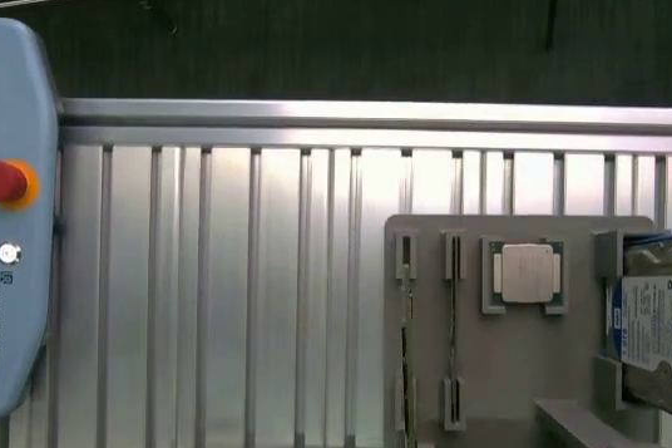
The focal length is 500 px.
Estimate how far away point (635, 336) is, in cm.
32.4
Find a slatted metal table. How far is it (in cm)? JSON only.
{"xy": [237, 328], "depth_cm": 38.8}
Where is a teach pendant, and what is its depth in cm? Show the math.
Location: (10, 227)
Edges: (22, 24), (22, 397)
Size in pixels = 397 - 24 = 373 px
True size ≈ 27.5 cm
Distance = focal length * true size / size in pixels = 500 * 27.5 / 373 = 36.9 cm
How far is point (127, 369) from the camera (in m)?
0.39
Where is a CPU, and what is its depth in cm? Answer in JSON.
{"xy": [527, 274], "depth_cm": 36.3}
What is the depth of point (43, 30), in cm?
122.6
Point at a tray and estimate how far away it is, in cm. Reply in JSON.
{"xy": [489, 380], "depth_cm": 37.6}
